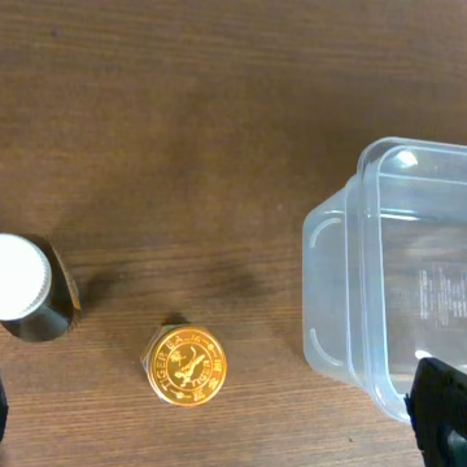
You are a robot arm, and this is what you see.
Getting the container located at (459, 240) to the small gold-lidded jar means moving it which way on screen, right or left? left
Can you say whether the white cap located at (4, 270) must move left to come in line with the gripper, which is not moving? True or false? false
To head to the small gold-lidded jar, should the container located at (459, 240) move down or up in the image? down
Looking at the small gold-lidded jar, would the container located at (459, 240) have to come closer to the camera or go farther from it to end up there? closer
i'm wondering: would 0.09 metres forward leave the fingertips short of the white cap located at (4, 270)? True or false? false
